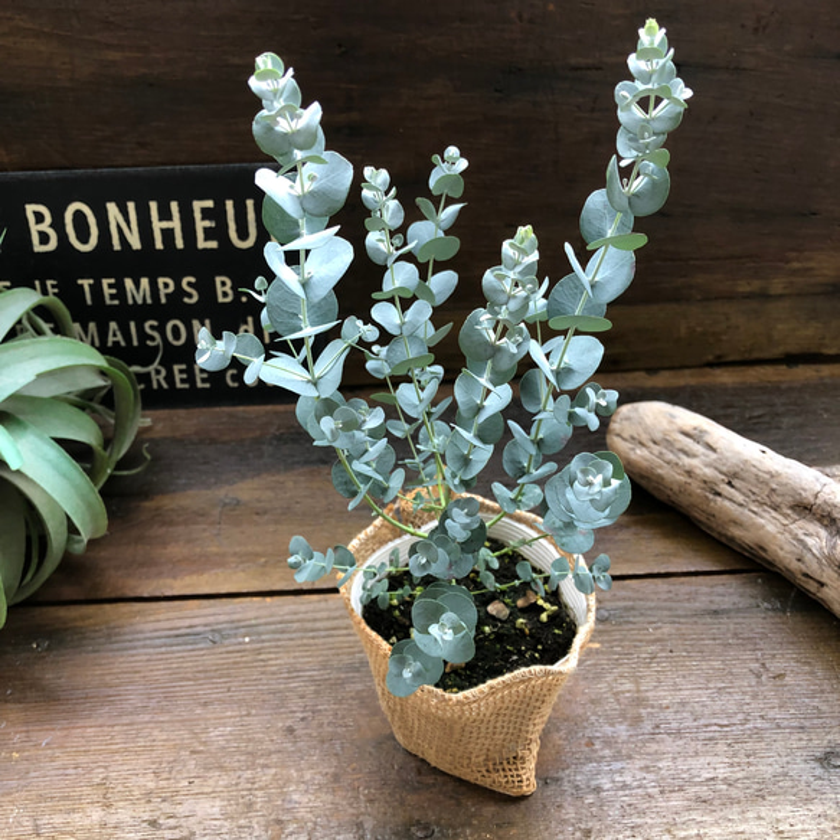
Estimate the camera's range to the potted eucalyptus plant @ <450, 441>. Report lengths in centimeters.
approximately 51.8 centimeters
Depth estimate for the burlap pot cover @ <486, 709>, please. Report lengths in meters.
approximately 0.530 meters
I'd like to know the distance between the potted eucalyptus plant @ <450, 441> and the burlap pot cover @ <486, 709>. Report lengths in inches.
approximately 4.7 inches
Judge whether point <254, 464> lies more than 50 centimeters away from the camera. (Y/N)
Y
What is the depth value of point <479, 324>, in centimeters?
approximately 45.4 centimeters
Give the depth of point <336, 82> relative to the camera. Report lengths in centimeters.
approximately 72.9 centimeters
